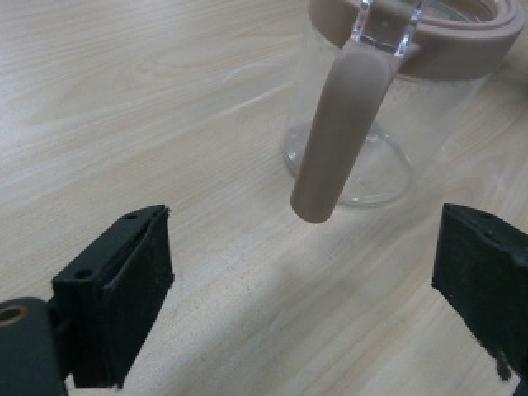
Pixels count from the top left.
the thin beige handle at pixel (x=363, y=68) span across:
1.7 cm
the jug at pixel (x=410, y=53) ↔ the thin beige handle at pixel (x=363, y=68) distance:
2.1 cm
